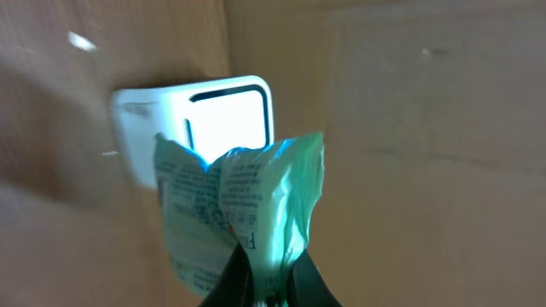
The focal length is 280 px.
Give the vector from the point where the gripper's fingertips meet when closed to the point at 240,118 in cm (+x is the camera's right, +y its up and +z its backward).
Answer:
(-2.8, 6.6, -16.2)

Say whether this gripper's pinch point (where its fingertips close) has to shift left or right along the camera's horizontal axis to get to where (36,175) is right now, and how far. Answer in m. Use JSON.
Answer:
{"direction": "left", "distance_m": 0.169}

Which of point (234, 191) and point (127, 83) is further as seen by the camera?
point (127, 83)

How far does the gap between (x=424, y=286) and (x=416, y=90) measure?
233 mm

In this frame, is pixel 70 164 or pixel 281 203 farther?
pixel 70 164

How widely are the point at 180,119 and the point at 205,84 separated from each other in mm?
36

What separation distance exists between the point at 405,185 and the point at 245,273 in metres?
0.276

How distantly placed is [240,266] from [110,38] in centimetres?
23.5

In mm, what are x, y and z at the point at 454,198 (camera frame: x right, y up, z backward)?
(184, -46, -275)

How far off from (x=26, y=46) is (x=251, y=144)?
18.0 cm

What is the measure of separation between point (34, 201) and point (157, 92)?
11.8 centimetres

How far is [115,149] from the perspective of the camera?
0.242 metres

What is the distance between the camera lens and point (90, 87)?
220 mm

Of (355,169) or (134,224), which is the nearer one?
(134,224)

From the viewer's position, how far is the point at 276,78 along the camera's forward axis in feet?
1.123

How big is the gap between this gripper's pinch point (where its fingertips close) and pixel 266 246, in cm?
2.4

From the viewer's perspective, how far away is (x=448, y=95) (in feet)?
0.815

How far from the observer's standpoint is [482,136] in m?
0.245

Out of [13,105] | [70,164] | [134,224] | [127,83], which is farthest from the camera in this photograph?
[134,224]

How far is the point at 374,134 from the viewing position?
0.981ft

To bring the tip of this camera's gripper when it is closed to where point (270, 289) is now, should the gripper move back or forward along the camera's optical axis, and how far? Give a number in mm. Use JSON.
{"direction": "back", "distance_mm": 23}

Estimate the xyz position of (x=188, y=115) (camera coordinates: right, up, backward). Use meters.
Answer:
(-0.066, 0.030, -0.226)

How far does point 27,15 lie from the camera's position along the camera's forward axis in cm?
18.4

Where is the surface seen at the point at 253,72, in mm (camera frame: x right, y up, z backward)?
(-21, 104, -358)

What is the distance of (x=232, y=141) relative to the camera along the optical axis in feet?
0.843

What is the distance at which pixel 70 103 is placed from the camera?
210mm

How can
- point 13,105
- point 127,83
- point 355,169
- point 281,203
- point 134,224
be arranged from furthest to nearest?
point 355,169, point 134,224, point 127,83, point 13,105, point 281,203
